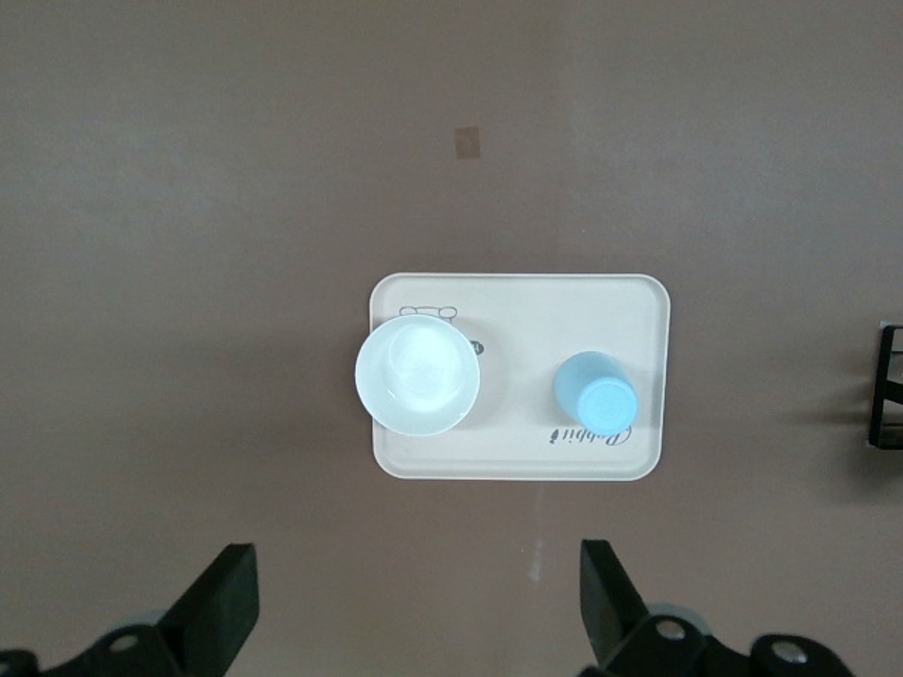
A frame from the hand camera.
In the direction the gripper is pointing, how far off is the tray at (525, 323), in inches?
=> 16
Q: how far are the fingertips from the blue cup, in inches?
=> 14
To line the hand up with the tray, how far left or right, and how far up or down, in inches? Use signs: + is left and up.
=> [-3, 2]
